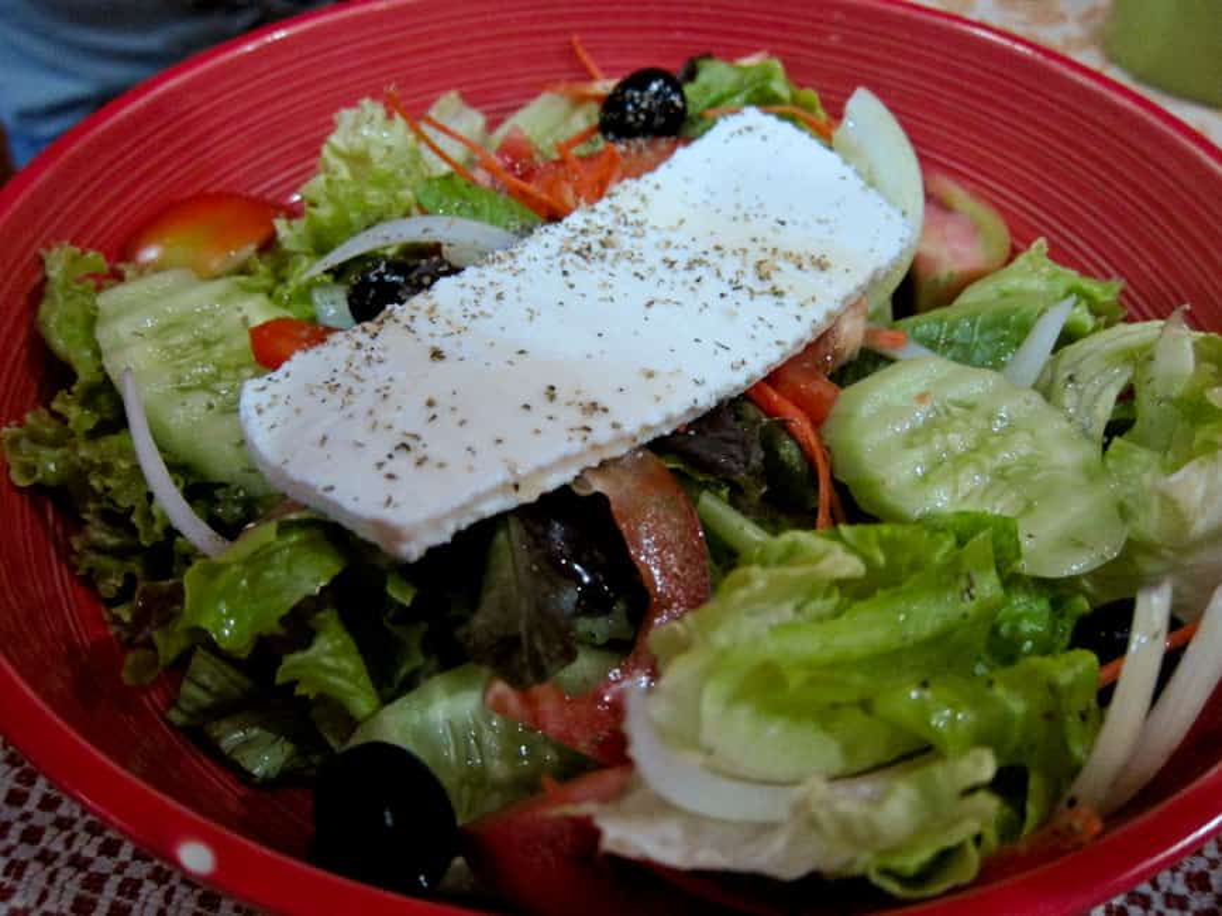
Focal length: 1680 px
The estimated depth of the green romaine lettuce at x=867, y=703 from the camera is 0.203 m.
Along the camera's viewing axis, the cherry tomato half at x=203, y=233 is 0.281 m out.
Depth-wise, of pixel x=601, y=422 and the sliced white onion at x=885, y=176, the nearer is pixel x=601, y=422.
